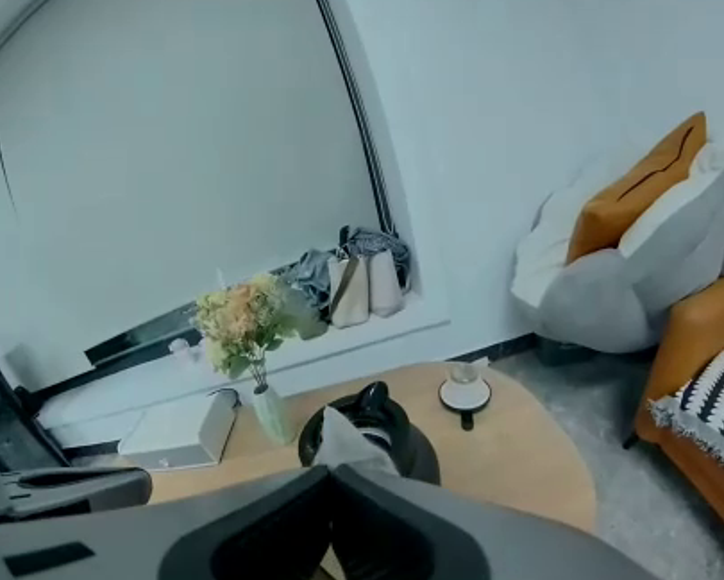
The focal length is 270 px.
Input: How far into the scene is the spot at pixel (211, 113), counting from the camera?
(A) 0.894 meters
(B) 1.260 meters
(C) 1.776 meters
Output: A
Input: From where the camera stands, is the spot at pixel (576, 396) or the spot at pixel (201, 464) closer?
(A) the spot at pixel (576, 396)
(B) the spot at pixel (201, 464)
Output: B
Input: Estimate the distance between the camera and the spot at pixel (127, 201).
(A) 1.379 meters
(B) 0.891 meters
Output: B
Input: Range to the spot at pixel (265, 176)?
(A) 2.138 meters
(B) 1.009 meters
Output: B
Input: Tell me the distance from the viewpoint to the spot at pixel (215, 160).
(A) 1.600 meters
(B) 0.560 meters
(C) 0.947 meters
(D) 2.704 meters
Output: C
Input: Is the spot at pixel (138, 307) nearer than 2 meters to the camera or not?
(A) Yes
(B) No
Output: A
